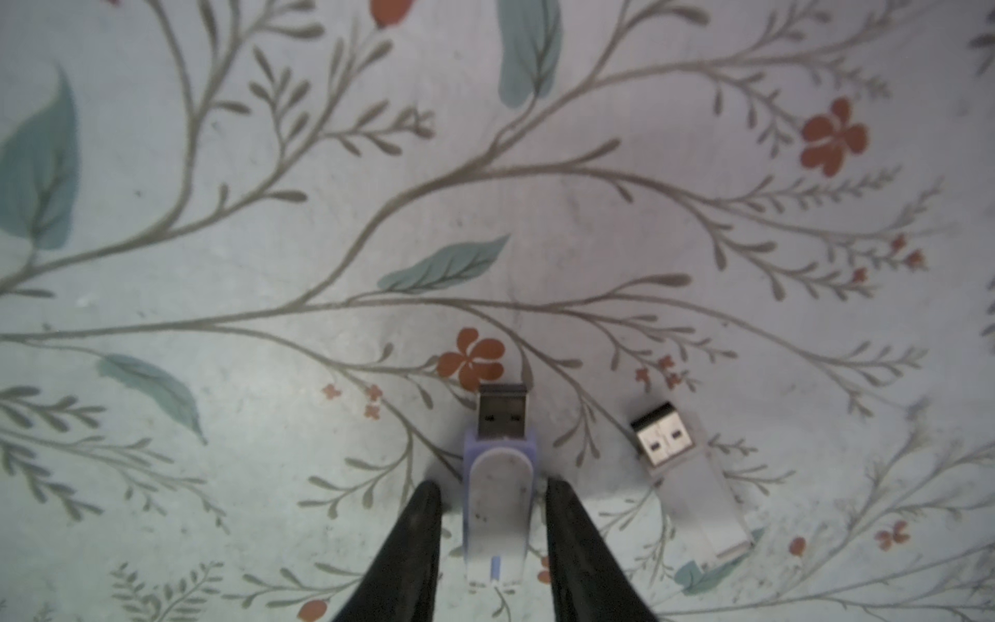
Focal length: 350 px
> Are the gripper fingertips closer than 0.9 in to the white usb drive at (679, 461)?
no
